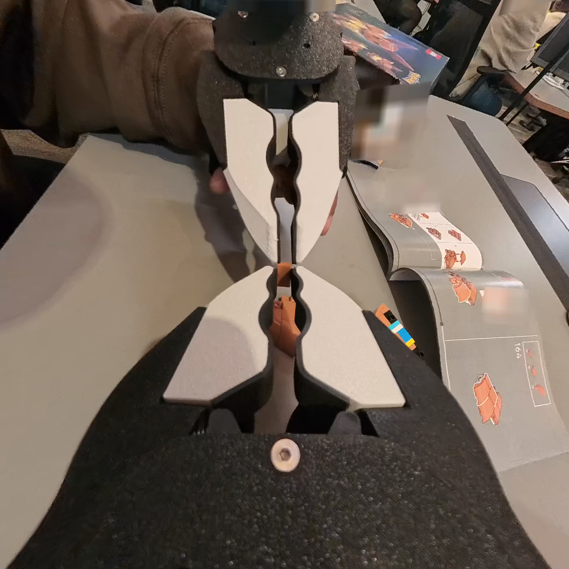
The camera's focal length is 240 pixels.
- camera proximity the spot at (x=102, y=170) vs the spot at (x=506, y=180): The spot at (x=102, y=170)
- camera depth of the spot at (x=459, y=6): 1.520 m
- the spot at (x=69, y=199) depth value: 0.205 m
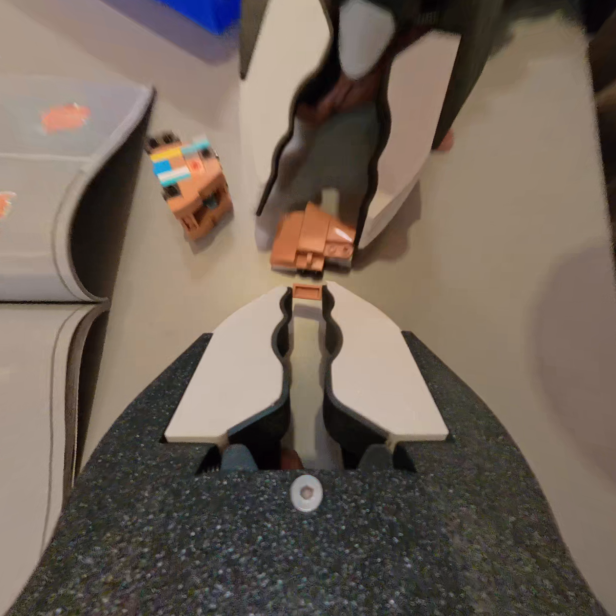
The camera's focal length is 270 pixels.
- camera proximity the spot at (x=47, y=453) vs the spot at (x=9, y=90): The spot at (x=47, y=453)
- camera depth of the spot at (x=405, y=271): 0.175 m
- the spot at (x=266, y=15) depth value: 0.109 m
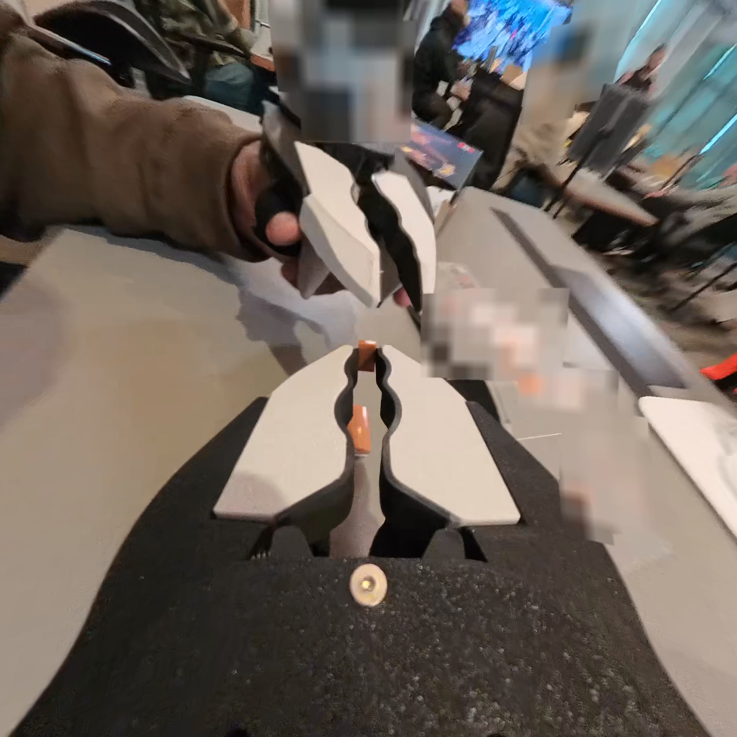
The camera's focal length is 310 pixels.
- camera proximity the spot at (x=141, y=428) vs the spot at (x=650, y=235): The spot at (x=141, y=428)
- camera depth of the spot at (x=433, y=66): 3.215 m
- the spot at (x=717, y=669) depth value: 0.188 m
